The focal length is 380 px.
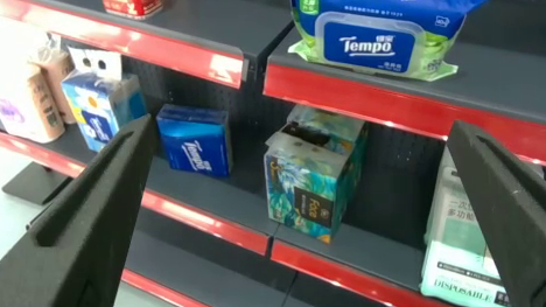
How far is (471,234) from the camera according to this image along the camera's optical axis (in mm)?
613

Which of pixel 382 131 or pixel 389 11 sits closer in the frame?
pixel 389 11

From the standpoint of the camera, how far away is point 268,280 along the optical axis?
0.952m

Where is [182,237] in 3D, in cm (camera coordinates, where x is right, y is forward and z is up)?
(-24.0, 102.4, -22.4)

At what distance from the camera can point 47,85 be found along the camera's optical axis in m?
0.798

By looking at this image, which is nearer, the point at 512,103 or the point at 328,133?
the point at 512,103

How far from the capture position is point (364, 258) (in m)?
0.662

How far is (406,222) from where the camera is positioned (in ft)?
2.364

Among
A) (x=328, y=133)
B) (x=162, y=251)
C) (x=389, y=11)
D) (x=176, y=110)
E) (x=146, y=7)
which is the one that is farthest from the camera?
(x=162, y=251)

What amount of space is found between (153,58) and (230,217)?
1.093ft

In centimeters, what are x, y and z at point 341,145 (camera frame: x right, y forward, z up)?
(10.9, 61.2, 1.3)

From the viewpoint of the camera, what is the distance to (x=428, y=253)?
24.47 inches

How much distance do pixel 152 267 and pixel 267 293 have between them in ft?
0.962

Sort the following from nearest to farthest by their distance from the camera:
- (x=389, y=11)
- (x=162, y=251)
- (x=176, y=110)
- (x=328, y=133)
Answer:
1. (x=389, y=11)
2. (x=328, y=133)
3. (x=176, y=110)
4. (x=162, y=251)

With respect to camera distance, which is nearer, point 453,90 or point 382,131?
point 453,90

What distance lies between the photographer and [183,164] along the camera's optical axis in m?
0.770

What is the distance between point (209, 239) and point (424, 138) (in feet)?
1.967

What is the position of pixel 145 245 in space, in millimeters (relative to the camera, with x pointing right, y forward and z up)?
(-332, 1001, -240)

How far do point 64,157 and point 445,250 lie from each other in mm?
752

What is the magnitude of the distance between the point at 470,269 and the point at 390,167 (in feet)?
0.896

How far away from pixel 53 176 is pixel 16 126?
49.3 centimetres

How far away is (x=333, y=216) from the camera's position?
631 millimetres

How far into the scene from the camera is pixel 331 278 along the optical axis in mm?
658
